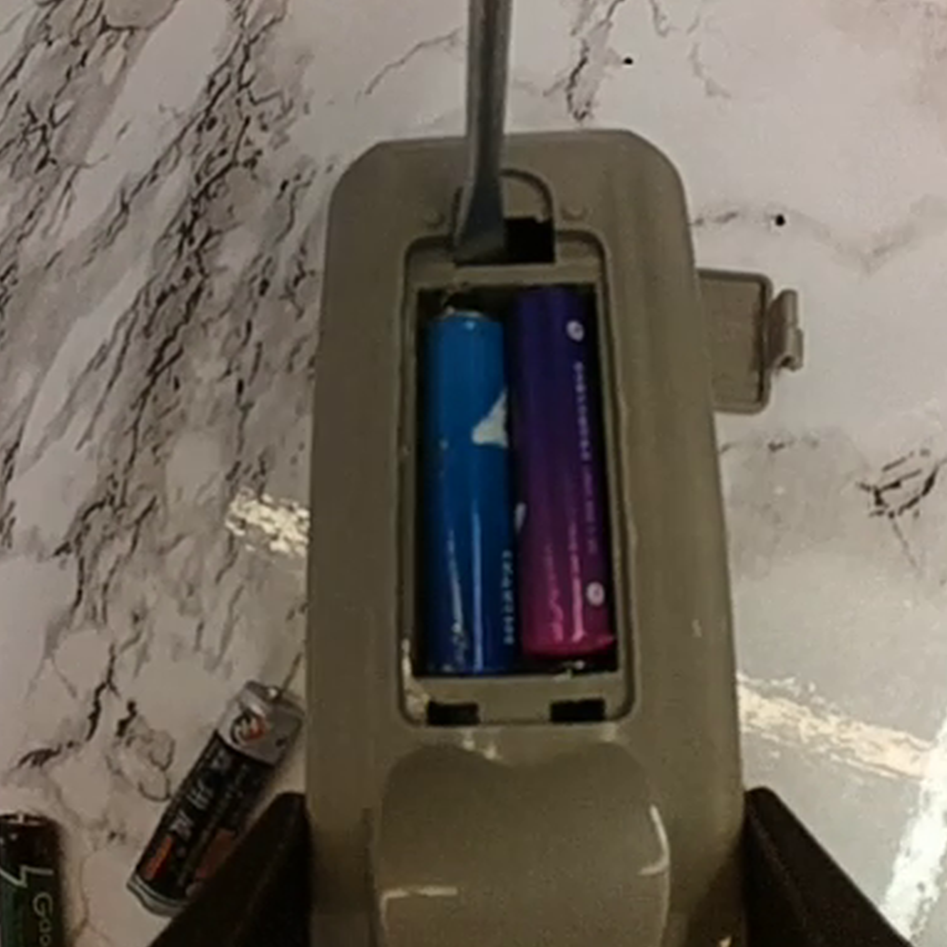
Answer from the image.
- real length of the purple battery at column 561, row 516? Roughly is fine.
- 0.04 m
